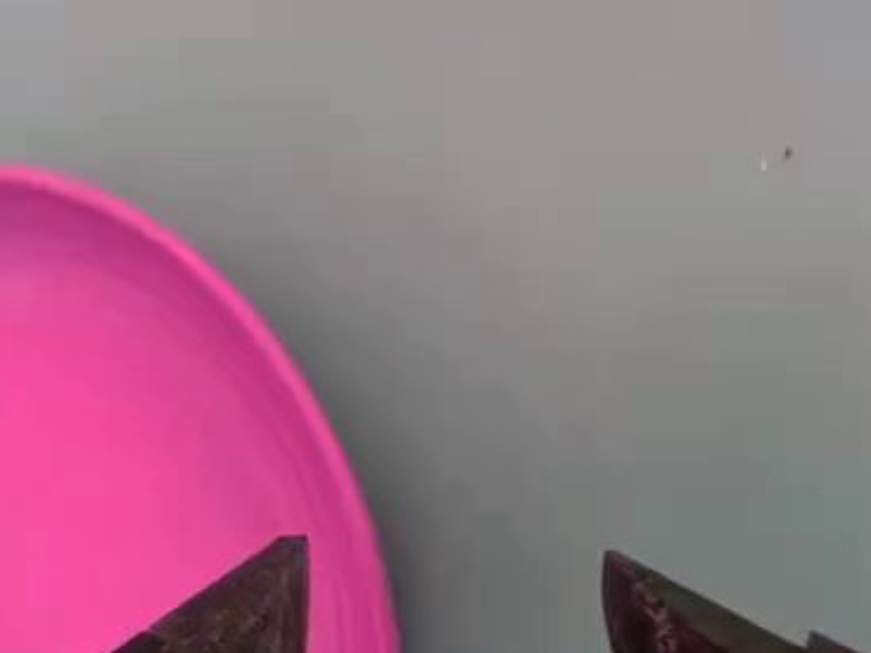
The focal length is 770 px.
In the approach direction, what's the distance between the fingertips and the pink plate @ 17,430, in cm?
8.2
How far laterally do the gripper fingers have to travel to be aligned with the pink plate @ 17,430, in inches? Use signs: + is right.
-3.9
